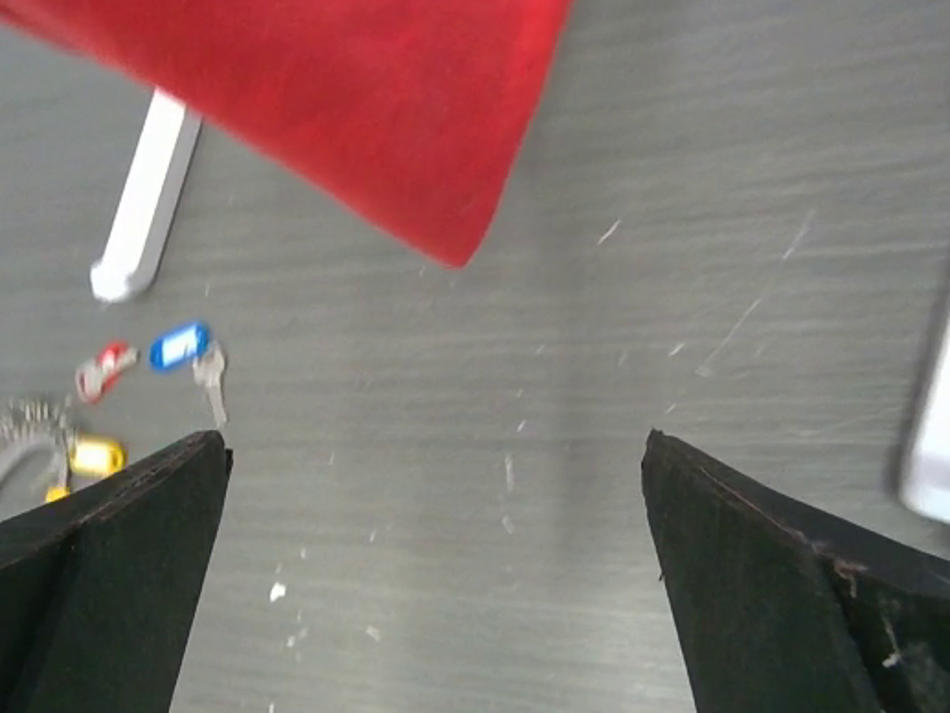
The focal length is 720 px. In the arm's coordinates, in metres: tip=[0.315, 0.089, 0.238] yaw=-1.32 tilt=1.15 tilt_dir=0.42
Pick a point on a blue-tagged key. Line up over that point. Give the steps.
Blue-tagged key: at (188, 340)
Where the gripper would land: (603, 503)
Gap right in the image ~ -0.255 m
Gap up in the image ~ 0.109 m
Image right, in the arm's axes = (cos(yaw), sin(yaw)) = (cos(-1.32), sin(-1.32)) = (0.248, -0.969)
Image up, in the arm's axes = (-sin(yaw), cos(yaw)) = (0.969, 0.248)
Move = gap right * image right + gap up * image up = -0.255 * (0.248, -0.969) + 0.109 * (0.969, 0.248) = (0.042, 0.274) m
Target = tip + move = (0.315, 0.089) + (0.042, 0.274) = (0.357, 0.363) m
Length of the move = sqrt(0.042**2 + 0.274**2) = 0.277 m
Lined up already (within 0.02 m)? 0.277 >= 0.02, so no
